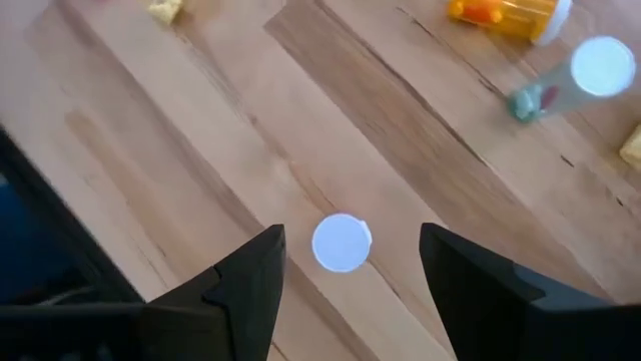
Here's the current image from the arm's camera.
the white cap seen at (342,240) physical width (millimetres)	26
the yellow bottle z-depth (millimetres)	190
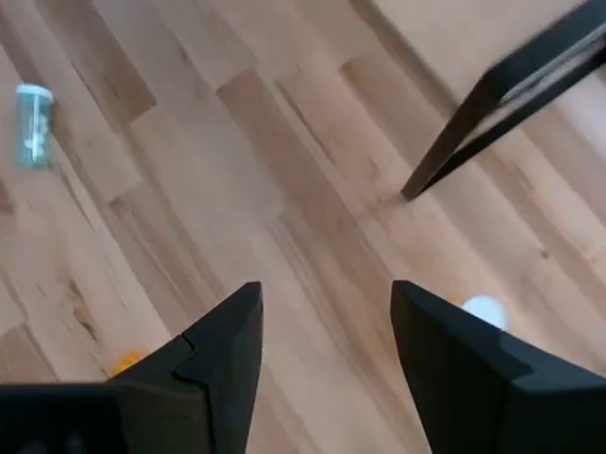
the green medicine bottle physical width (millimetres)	26
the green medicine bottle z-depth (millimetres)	327
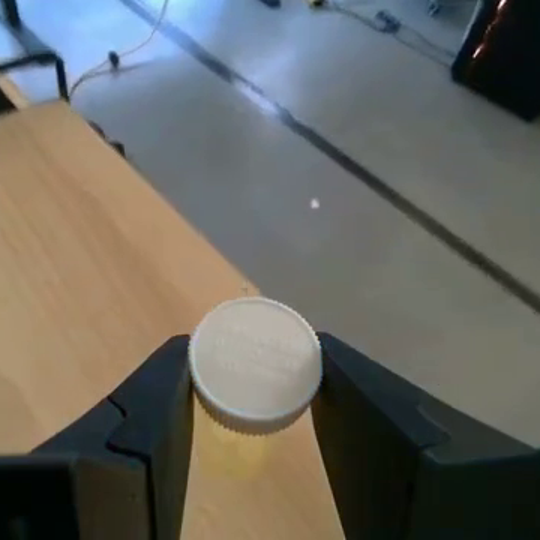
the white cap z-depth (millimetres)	94
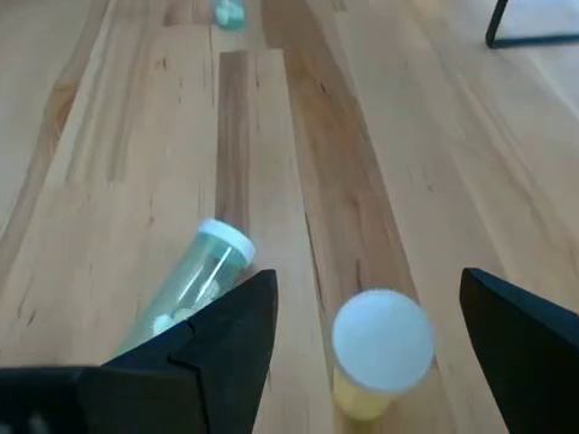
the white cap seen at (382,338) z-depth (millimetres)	99
